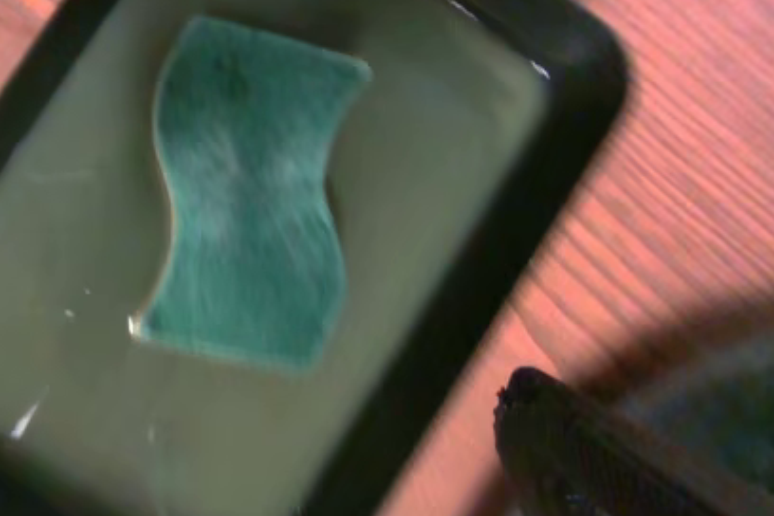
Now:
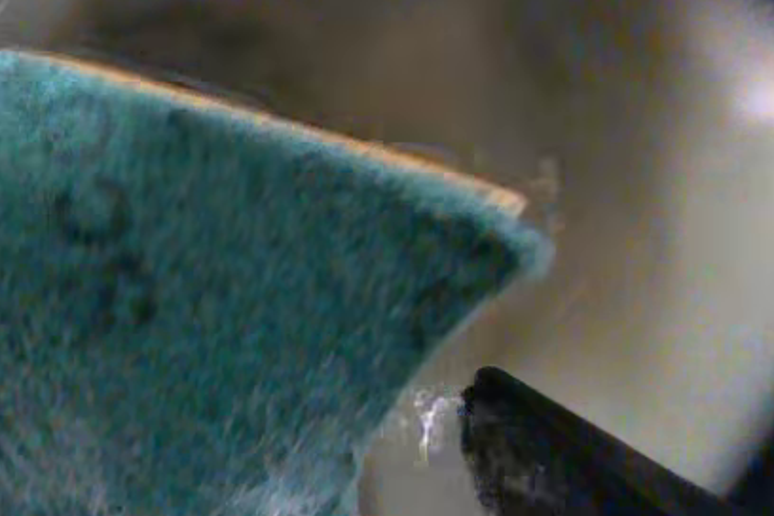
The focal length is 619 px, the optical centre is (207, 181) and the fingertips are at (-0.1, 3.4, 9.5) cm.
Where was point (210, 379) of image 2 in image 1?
[263, 115]
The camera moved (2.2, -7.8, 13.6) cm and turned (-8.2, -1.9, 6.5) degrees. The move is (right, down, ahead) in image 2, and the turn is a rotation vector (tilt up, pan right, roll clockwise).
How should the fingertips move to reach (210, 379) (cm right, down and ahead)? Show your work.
In image 1: (263, 115)
Lens distortion: small
With the camera's turn undone = (263, 115) rotated by (8.2, 1.9, -6.5) degrees = (272, 16)
Parallax in y = 16 - 379 = -363 px
Pixels from centre = 16 - 181 = -165 px
Depth = (focal length × move down - pixels from centre × move ahead) / parallax = (619 × (-7.8) - (-165) × 13.6) / (-363) = (-4828.2 - (-2244)) / (-363) = -2584.2 / (-363) = 7.1 cm
Right of the camera = (x - centre x) × depth / focal length = (210 - 207) × 7.1 / 619 = 0.0 cm
Down from the camera = (y - centre y) × depth / focal length = (379 - 181) × 7.1 / 619 = 2.3 cm
From the fingertips = (right, down, depth) - fingertips = (0.0, 2.3, 7.1) - (-0.1, 3.4, 9.5) = (0.1, -1.1, -2.4) cm
Between the fingers? no
